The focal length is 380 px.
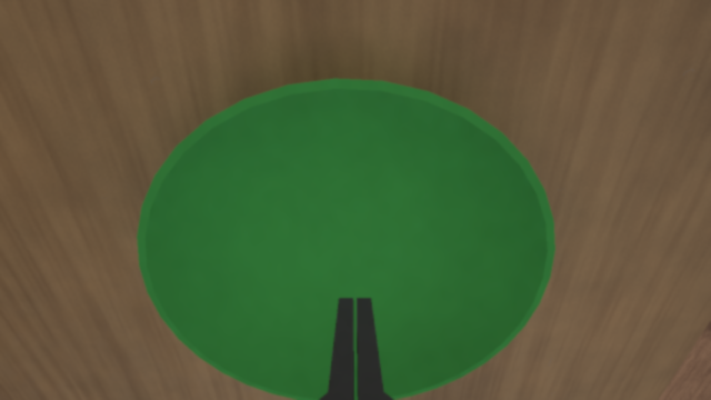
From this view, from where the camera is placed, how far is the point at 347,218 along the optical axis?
16.8 cm

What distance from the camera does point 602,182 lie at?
165mm

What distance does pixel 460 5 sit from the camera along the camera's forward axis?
129 millimetres

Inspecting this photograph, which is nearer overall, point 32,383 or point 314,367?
point 314,367

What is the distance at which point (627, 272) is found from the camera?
19.1 cm

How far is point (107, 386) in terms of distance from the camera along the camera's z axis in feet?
0.761

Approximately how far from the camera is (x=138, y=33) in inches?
5.21

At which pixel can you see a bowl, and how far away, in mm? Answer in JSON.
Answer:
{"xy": [346, 227], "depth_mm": 170}

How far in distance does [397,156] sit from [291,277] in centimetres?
8.1

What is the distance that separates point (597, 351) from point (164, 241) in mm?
241

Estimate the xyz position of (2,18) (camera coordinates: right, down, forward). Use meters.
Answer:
(-0.121, -0.062, 0.129)

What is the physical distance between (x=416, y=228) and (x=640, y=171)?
9.9 centimetres

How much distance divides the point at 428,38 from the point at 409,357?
0.497 ft

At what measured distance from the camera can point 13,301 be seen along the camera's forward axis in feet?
0.642

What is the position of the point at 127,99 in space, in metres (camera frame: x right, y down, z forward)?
(-0.087, -0.038, 0.144)

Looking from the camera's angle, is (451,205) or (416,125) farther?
(451,205)

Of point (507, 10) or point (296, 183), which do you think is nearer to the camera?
point (507, 10)

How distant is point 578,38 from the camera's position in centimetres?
13.5
